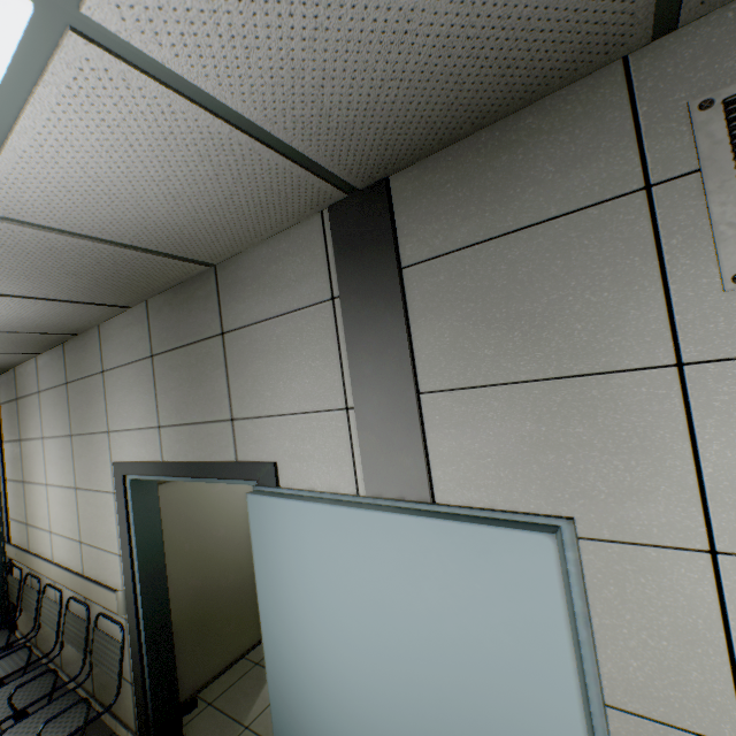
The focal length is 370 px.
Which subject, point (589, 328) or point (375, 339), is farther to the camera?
point (375, 339)

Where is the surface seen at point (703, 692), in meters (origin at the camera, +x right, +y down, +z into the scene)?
(0.88, 0.85, 0.97)

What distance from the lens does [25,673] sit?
3.15m

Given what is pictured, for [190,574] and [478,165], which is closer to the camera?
[478,165]

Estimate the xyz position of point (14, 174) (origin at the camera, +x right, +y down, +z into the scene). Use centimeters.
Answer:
(-109, -60, 113)

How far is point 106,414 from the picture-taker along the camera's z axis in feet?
9.77

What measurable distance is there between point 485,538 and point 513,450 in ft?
0.99

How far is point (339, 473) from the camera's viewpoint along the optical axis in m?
1.63

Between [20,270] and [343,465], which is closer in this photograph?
[343,465]

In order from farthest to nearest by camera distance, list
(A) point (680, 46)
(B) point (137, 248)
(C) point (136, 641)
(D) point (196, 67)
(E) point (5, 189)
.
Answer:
(C) point (136, 641) → (B) point (137, 248) → (E) point (5, 189) → (A) point (680, 46) → (D) point (196, 67)

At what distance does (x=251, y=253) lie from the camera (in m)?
1.92

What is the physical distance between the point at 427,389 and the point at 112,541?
3.10 m

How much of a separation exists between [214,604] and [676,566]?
355 centimetres

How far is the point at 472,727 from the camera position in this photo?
112 centimetres

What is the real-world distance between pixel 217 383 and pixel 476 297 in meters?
1.54

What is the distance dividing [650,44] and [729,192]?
47cm

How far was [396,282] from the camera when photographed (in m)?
1.41

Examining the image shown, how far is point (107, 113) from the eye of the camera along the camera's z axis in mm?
958

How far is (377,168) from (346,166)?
12 cm

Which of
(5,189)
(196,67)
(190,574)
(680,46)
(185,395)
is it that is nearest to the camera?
(196,67)

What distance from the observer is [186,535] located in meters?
3.17

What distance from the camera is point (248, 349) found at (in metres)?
1.96

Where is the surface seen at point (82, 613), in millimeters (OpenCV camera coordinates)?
(-2639, 2267, 3398)
